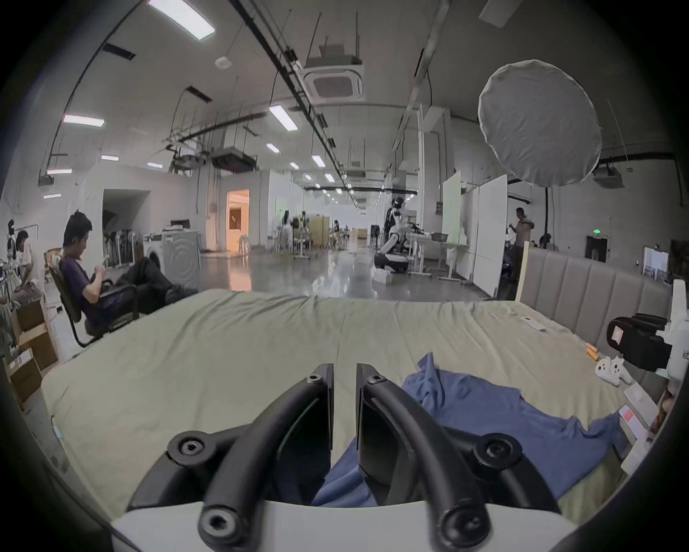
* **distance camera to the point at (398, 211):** 4.03 m
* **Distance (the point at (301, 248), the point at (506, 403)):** 5.67 m
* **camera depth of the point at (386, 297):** 2.66 m
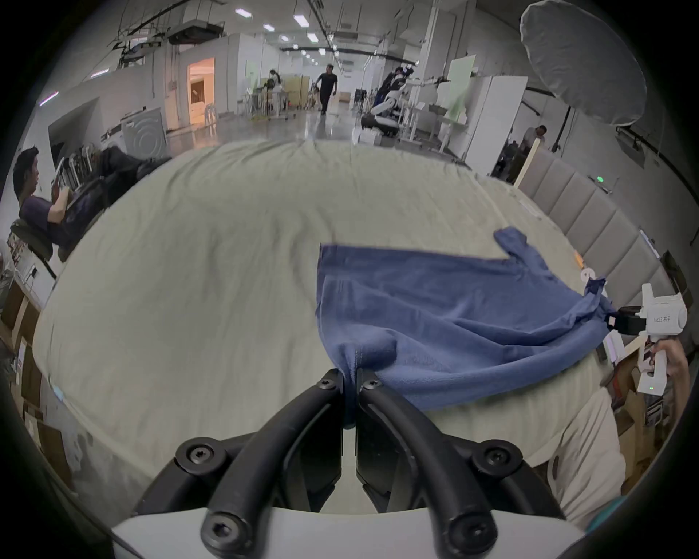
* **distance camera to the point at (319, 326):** 0.24 m
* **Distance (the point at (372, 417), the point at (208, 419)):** 0.20 m
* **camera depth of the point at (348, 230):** 0.38 m
